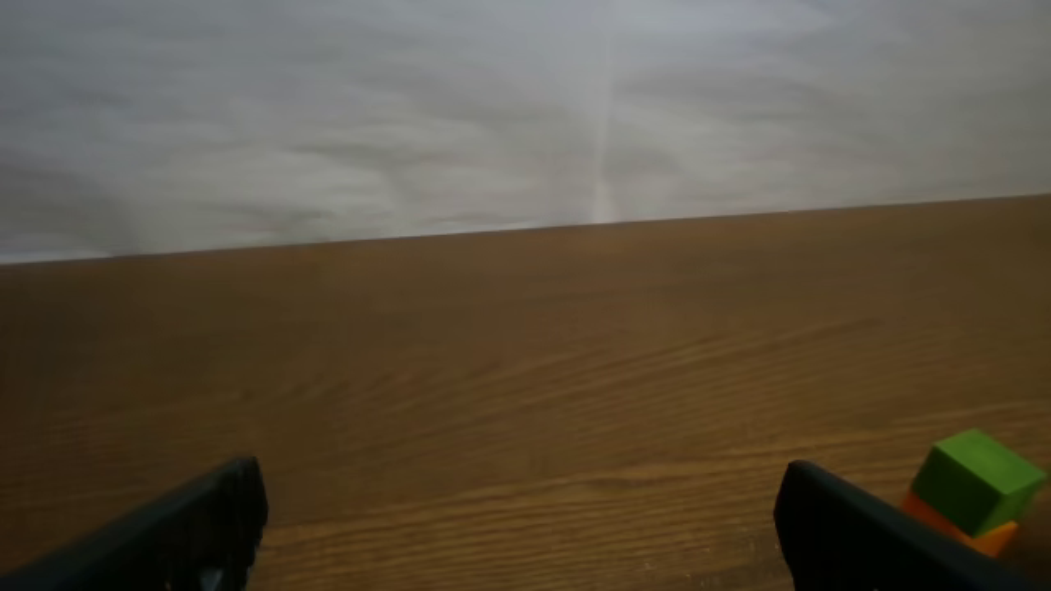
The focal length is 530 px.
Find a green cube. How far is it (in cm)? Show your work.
Location: (976, 481)
Endpoints: (952, 521), (1000, 446)
Apparent span = √((1000 - 952)² + (521 - 446)²) = 89 px
Real span ≈ 3.6 cm
Distance from the camera = focal length × real span / apparent span = 530 × 3.6 / 89 = 21.4 cm
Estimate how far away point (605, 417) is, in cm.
37.1
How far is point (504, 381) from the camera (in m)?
0.40
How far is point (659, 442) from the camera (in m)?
0.35
